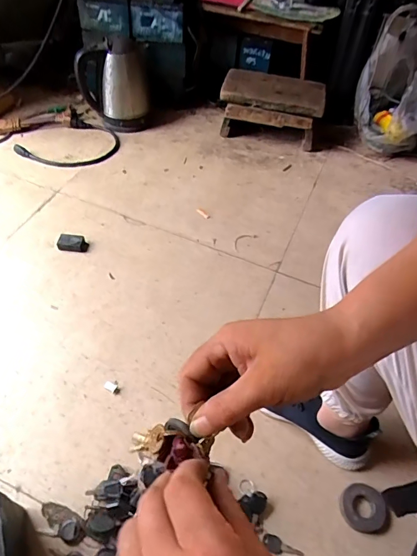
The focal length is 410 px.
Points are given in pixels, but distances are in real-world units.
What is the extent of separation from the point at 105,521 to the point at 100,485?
5.0cm

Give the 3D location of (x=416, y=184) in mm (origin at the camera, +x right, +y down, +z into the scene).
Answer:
(610, -274, 1195)

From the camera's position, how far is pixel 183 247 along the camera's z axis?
946 mm

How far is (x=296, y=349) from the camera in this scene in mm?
253

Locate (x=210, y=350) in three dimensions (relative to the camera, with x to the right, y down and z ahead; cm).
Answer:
(0.2, 5.0, 28.3)

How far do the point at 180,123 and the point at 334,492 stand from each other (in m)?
1.067

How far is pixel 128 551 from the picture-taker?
20.9 cm

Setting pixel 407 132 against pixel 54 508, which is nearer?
pixel 54 508

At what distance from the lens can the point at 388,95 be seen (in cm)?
128.0

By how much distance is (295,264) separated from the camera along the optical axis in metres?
0.946

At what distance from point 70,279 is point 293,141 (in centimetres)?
77.1

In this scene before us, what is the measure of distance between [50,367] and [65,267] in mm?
232

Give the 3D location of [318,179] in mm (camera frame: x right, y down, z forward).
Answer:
(309, -276, 1141)

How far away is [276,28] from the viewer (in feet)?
3.689

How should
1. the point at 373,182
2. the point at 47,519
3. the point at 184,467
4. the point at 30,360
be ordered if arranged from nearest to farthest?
the point at 184,467 → the point at 47,519 → the point at 30,360 → the point at 373,182

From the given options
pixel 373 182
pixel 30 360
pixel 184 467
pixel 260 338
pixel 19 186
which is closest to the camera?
pixel 184 467

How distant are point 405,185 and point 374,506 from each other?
2.943 ft

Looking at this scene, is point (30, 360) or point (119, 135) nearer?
point (30, 360)

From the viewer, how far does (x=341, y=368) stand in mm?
260

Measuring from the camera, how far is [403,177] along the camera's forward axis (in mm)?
1208

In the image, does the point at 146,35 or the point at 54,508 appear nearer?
the point at 54,508

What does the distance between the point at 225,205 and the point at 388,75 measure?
0.674 m

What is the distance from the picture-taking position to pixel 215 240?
0.971 meters
